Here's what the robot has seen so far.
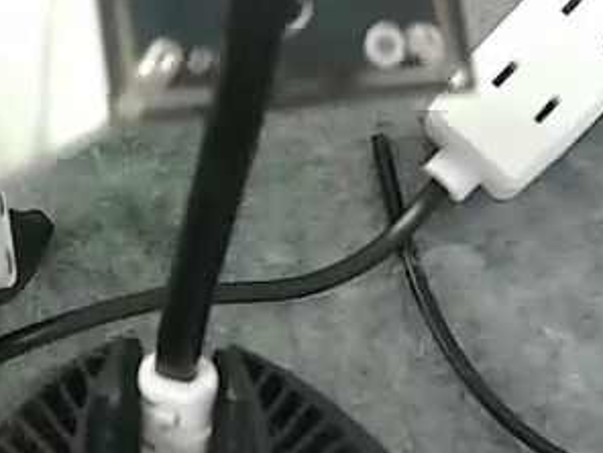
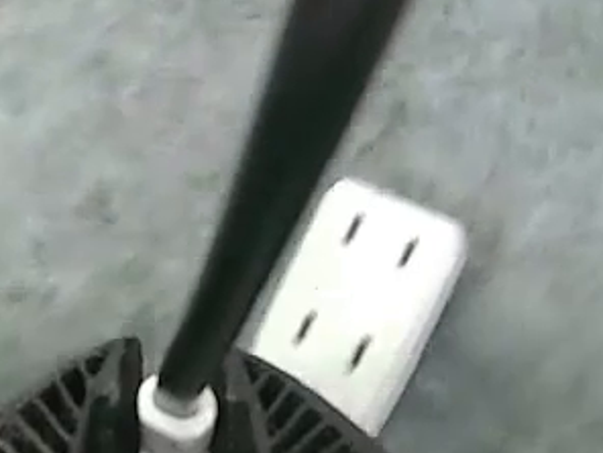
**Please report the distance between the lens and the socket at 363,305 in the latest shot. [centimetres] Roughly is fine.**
Around 18 centimetres.

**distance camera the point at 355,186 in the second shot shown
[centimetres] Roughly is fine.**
19 centimetres.

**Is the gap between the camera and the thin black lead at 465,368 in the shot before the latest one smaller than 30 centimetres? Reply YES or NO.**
YES.

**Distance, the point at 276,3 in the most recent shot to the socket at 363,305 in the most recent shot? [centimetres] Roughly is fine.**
Somewhere around 9 centimetres.

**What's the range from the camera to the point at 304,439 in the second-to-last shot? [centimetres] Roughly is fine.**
Maybe 11 centimetres.

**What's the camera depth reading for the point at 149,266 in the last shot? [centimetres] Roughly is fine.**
Looks like 21 centimetres.

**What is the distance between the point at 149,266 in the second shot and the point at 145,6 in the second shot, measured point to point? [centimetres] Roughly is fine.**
That's roughly 7 centimetres.

